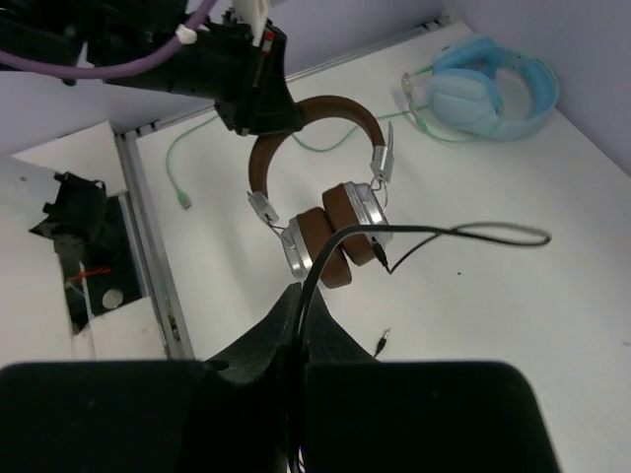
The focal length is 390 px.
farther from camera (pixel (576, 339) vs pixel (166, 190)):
Pixel (166, 190).
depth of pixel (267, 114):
0.378 m.
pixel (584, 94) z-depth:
0.616 m.
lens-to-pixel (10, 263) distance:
0.606 m.
